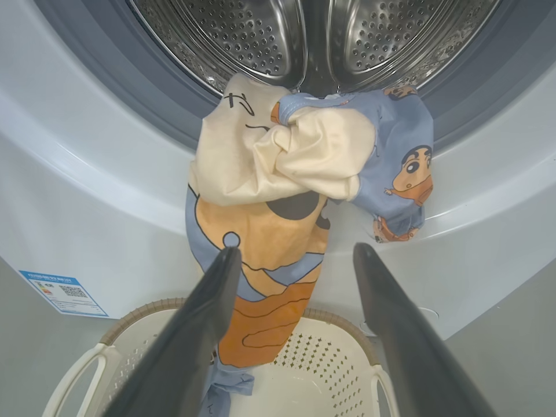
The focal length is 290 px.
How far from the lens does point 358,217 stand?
25.1 cm

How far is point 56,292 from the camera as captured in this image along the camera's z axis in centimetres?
34.8

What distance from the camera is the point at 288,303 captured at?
25.5cm

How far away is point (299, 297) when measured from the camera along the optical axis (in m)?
0.26

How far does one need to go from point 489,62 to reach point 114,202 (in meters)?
0.32

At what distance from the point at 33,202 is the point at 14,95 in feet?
0.30

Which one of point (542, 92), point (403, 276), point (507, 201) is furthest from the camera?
point (403, 276)

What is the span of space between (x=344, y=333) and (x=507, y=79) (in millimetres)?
280

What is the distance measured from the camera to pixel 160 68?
225 mm

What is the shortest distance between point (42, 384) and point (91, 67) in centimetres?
40.7

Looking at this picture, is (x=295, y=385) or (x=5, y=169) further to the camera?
(x=295, y=385)

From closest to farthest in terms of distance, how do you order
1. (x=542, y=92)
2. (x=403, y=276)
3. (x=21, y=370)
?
(x=542, y=92)
(x=403, y=276)
(x=21, y=370)

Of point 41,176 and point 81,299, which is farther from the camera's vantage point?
point 81,299

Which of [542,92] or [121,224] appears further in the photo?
[121,224]

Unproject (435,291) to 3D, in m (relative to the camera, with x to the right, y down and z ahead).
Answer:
(0.167, 0.089, 0.288)

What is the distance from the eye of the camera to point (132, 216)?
252mm

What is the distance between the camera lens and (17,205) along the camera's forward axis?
255mm

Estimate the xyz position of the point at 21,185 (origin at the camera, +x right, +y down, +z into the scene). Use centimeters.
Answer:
(-21.0, -1.9, 24.0)

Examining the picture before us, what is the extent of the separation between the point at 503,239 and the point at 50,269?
1.481ft

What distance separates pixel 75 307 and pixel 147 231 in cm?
19.9

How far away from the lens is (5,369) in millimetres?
373

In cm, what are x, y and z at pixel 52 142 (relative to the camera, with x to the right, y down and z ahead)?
(-17.4, -5.1, 22.6)

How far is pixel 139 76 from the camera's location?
0.633ft
